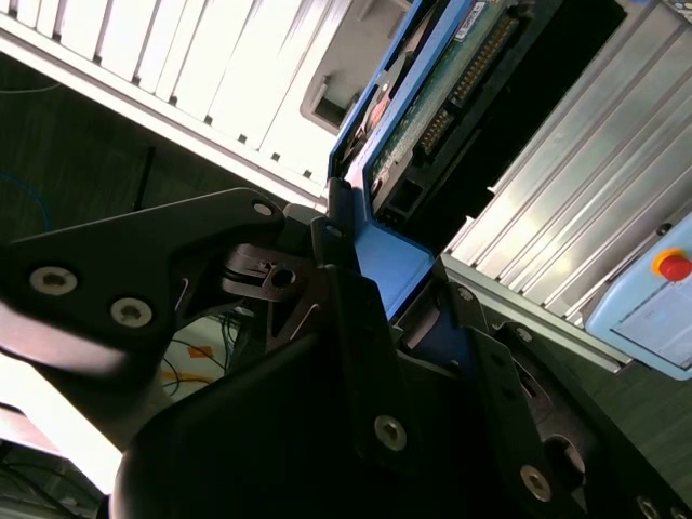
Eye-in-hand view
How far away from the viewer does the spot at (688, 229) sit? ~46.3 cm
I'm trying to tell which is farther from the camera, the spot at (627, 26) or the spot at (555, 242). the spot at (555, 242)
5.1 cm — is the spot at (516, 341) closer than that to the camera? no
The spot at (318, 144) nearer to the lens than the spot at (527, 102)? no
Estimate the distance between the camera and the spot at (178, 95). ~44.3 cm
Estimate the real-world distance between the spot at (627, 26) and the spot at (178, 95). ~44.6 cm
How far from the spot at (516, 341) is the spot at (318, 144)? ~38.2 cm
